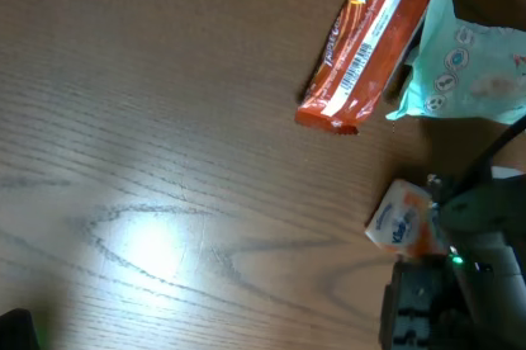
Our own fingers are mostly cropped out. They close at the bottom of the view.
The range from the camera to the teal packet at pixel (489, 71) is 26 cm.
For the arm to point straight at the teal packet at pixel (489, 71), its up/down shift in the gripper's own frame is 2 cm up.
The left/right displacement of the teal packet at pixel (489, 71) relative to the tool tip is 17 cm right.
